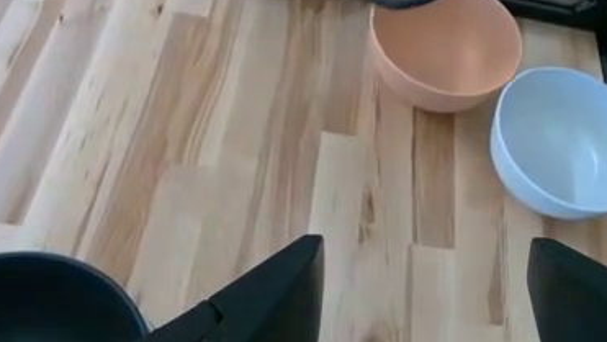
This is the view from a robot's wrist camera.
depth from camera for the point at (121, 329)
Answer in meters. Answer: I'd estimate 0.302 m.
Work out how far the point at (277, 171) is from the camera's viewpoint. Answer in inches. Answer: Around 19.1 in.
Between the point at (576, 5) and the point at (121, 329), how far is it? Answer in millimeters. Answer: That's roughly 587 mm.
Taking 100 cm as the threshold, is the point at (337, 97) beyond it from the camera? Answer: no
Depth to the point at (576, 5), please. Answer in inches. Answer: The point at (576, 5) sits about 23.4 in away.
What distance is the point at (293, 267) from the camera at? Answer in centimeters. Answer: It's roughly 9.0 cm from the lens.
